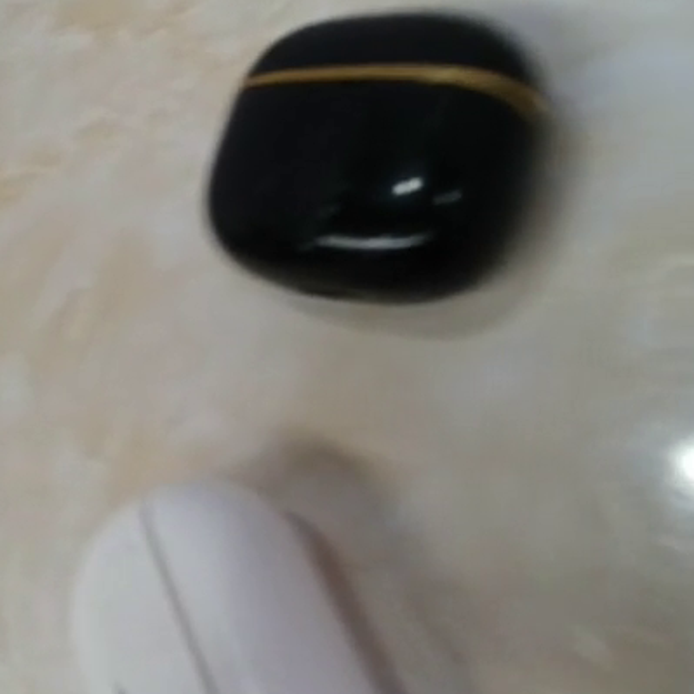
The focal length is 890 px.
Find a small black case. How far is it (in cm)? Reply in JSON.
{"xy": [374, 164], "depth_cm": 12.0}
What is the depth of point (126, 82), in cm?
19.9
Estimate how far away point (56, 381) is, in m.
0.184
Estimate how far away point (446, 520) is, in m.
0.122
